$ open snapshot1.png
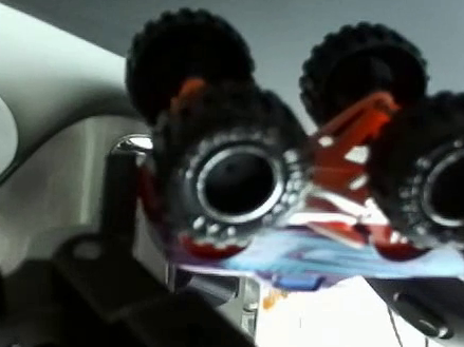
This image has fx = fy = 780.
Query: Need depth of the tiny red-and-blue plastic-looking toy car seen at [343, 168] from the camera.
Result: 0.155 m
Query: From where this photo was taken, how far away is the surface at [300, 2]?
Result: 0.210 m
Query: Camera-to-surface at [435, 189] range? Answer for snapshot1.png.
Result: 0.144 m
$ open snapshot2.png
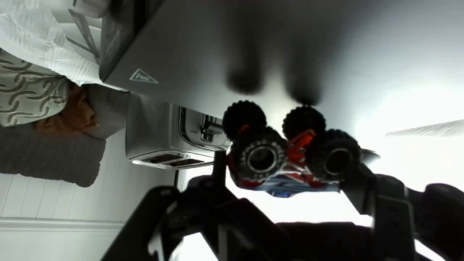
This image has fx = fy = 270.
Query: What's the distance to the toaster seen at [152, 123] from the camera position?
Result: 0.491 m
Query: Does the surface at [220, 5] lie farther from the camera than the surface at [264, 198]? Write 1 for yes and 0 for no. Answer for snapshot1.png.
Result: 1
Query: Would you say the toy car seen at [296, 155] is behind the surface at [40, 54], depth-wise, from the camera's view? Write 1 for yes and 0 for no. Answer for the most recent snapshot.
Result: 0
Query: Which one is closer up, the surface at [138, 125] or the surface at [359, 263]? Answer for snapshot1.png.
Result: The surface at [359, 263]
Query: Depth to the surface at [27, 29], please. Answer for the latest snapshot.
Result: 0.436 m
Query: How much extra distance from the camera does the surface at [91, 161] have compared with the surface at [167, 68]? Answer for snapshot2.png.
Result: 1.449 m
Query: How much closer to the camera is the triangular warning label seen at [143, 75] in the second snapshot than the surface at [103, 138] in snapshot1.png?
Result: 0.372 m
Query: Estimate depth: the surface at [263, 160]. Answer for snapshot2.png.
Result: 0.138 m
